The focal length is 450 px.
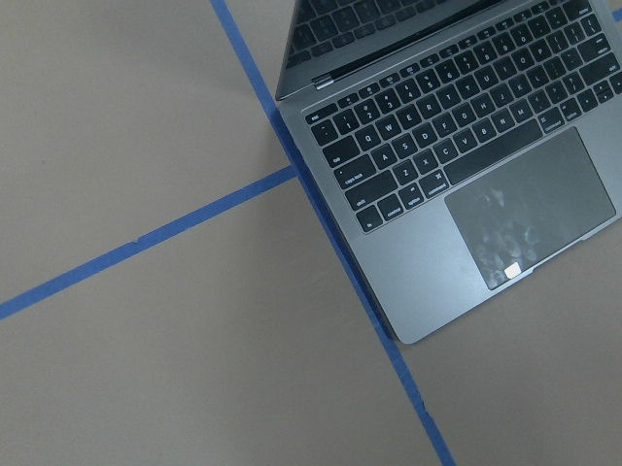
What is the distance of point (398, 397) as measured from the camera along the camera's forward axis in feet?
1.154

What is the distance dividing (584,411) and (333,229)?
0.865ft

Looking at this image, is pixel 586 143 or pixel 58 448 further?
pixel 586 143

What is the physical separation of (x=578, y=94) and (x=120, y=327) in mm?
410

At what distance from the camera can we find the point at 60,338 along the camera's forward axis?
1.026 feet

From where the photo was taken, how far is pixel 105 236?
0.320 m

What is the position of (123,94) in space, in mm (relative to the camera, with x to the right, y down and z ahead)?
(-135, -102, 326)

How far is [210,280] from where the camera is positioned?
1.087 ft

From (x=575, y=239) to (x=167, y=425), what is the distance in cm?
35.4

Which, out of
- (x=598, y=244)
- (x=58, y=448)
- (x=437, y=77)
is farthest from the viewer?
(x=598, y=244)

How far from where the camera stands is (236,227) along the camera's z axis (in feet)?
1.102

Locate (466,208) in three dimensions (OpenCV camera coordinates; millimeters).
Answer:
(124, -21, 360)

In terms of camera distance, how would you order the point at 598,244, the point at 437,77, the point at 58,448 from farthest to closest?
the point at 598,244, the point at 437,77, the point at 58,448

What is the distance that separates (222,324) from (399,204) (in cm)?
16.3

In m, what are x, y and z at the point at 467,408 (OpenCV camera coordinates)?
(0.126, 0.139, 0.361)

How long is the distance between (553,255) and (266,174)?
244 mm

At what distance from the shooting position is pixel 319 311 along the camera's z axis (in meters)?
0.344

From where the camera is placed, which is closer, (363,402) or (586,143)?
(363,402)

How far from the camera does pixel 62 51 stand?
0.320 meters

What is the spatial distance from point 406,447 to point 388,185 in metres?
0.204

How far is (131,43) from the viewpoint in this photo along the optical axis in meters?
0.328

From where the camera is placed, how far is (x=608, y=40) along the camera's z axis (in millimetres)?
390
